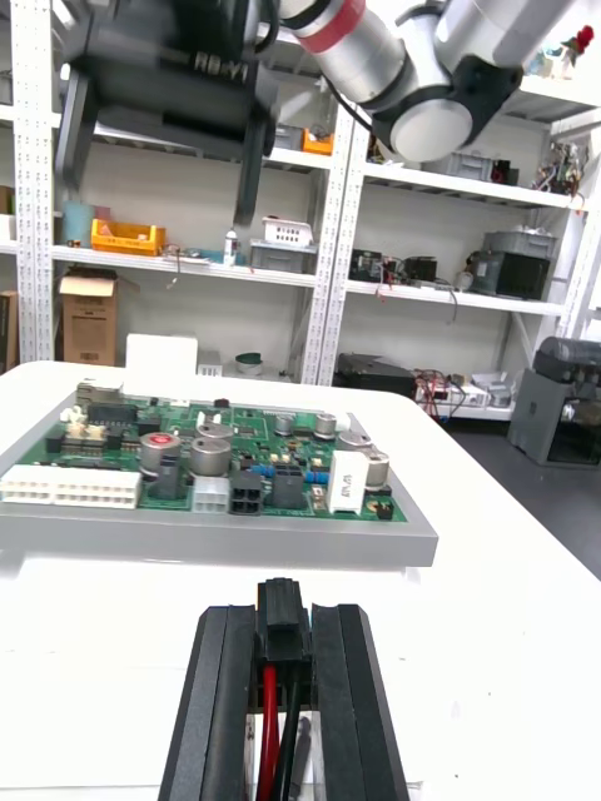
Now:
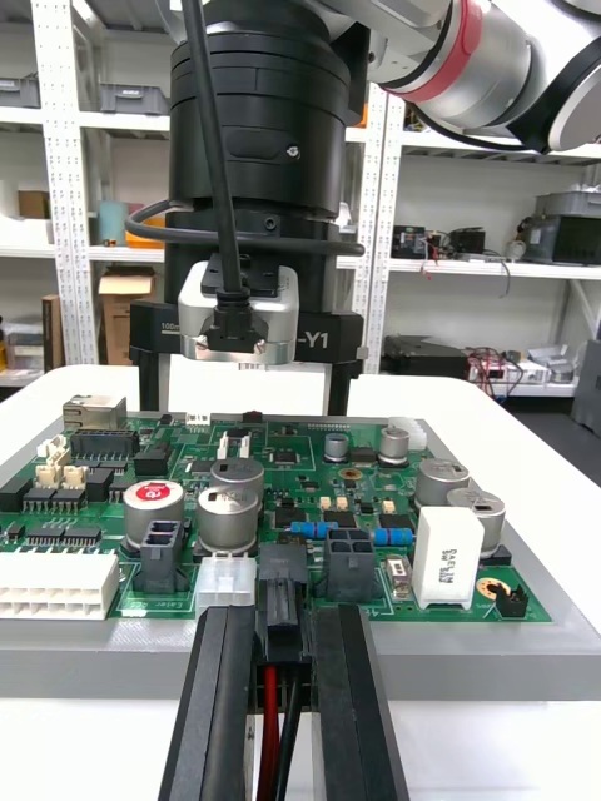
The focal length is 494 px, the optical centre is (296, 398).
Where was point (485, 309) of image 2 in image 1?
[433, 334]
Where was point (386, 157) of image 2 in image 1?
[348, 184]
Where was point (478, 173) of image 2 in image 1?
[433, 206]
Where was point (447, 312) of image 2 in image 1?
[398, 334]
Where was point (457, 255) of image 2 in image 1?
[410, 282]
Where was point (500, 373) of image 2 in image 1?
[444, 395]
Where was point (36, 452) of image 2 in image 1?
[60, 417]
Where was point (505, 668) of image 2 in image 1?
[375, 543]
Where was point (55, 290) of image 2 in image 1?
[14, 287]
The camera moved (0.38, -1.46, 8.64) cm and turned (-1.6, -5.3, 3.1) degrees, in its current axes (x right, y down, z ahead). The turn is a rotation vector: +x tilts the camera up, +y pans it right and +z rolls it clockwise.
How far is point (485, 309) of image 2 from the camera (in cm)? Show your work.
Same point in image 1: (433, 334)
Lens distortion: small
Corrected for the turn = (433, 334) rotated by (1.6, 5.3, -3.1) degrees = (480, 309)
Shift in x = 480 - 485 = -5 px, too small to triangulate
Depth ≈ 295.8 cm
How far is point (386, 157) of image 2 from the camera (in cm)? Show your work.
Same point in image 1: (348, 184)
Lens distortion: small
Corrected for the turn = (348, 184) rotated by (1.6, 5.3, -3.1) degrees = (383, 161)
Shift in y = 161 - 157 = 4 px, too small to triangulate
Depth ≈ 212.7 cm
